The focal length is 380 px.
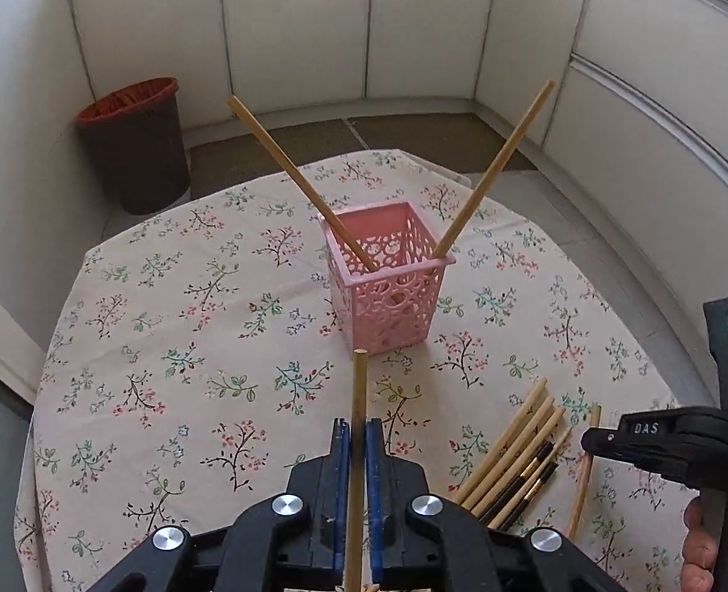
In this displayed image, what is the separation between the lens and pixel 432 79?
3.661ft

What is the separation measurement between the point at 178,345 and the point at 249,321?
7.0 cm

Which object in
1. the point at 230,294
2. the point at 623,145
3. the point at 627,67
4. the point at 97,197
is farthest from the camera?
the point at 97,197

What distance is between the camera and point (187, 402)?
28.2 centimetres

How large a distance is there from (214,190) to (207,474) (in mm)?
819

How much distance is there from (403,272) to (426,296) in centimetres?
4.4

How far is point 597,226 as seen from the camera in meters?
0.878

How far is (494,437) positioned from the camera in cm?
27.5

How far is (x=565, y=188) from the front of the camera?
0.961 m

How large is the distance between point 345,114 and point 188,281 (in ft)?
3.257

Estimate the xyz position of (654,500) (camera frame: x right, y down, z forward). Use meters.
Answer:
(0.263, 0.173, 0.230)

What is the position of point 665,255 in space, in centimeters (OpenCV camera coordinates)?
(67.7, -11.3, 66.0)

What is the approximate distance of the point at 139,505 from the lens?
0.222m

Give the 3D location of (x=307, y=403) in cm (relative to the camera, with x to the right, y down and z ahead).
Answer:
(-4.5, 8.3, 28.9)

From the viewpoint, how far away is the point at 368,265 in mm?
294

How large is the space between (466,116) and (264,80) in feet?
2.349

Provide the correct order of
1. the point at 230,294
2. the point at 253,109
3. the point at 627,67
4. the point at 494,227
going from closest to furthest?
the point at 230,294 → the point at 494,227 → the point at 627,67 → the point at 253,109

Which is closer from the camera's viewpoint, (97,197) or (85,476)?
(85,476)

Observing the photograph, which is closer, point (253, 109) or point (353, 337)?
point (353, 337)

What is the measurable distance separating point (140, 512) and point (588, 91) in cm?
112.0

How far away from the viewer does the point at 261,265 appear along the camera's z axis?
1.241 ft

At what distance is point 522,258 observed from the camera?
40.8 centimetres

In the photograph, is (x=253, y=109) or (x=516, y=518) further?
(x=253, y=109)
